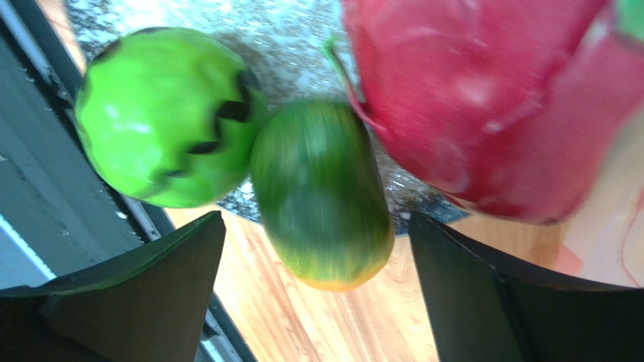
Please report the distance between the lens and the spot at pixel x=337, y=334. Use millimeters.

294

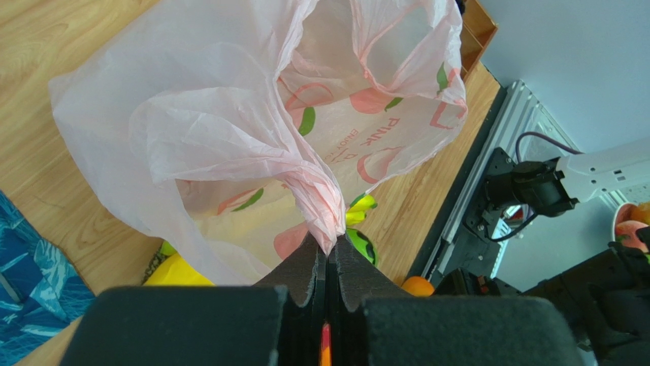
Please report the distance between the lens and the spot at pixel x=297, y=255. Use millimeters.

101

